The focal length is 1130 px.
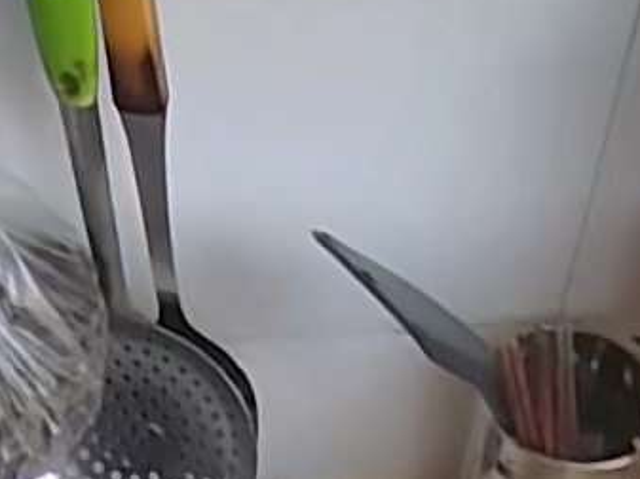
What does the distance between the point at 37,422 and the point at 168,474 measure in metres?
0.169

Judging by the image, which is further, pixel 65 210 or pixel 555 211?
pixel 555 211

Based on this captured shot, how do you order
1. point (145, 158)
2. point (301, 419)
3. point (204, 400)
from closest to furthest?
point (145, 158) → point (204, 400) → point (301, 419)

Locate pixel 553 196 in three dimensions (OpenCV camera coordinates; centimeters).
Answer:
(12.7, -2.3, 62.3)

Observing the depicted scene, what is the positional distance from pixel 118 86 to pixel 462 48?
0.516 ft

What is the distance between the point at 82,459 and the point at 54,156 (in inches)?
8.57

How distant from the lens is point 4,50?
46.3 centimetres

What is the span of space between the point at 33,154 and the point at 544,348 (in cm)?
24.7

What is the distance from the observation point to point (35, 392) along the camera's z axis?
1.572 ft

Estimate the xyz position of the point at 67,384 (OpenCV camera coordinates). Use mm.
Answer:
(-111, 64, 491)

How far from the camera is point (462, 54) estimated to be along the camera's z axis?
0.518 meters

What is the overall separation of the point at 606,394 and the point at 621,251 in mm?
136

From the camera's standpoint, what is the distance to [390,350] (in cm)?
63.8

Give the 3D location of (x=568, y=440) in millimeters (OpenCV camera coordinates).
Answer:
(125, 101, 577)

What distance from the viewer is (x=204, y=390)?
61.1cm

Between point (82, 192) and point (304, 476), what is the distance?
30.7 centimetres

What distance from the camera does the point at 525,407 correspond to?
556 mm

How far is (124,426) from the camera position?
634 mm

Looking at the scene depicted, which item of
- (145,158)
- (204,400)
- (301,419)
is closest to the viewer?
(145,158)

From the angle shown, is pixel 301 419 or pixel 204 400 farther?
pixel 301 419

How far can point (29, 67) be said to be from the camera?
1.526 ft

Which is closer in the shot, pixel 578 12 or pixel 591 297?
pixel 578 12

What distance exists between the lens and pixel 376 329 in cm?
63.1
